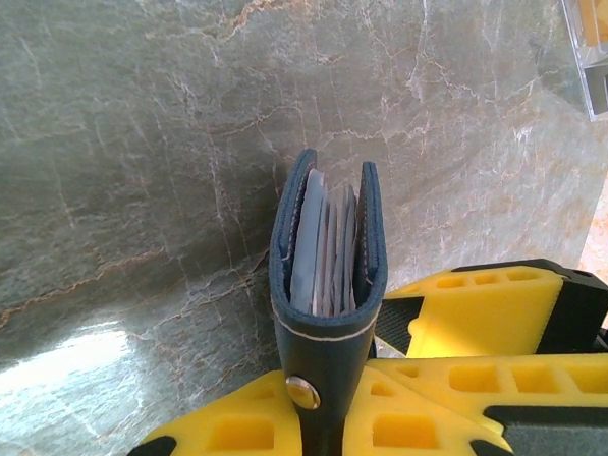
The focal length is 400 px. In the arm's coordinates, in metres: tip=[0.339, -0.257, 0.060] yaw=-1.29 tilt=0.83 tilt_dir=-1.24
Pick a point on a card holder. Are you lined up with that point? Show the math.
Card holder: pixel (326, 336)
Where the gripper would land if lowered vertically: (210, 320)
Error right in the image ≈ -0.016 m, ignoring height (the point only appears right of the landing spot because of the viewpoint)
Error up in the image ≈ 0.034 m, ignoring height (the point only appears below the landing spot because of the viewpoint)
Image right, in the arm's axes = (cos(yaw), sin(yaw)) = (cos(-1.29), sin(-1.29)) = (0.277, -0.961)
Image up, in the arm's axes = (-sin(yaw), cos(yaw)) = (0.961, 0.277)
Move = error right × image right + error up × image up = -0.016 × (0.277, -0.961) + 0.034 × (0.961, 0.277) = (0.028, 0.025) m
New position = tip + move = (0.339, -0.257) + (0.028, 0.025) = (0.367, -0.232) m
Length of the move = √(0.028² + 0.025²) = 0.038 m
Lined up (within 0.02 m)? 0.038 ≥ 0.02, so no
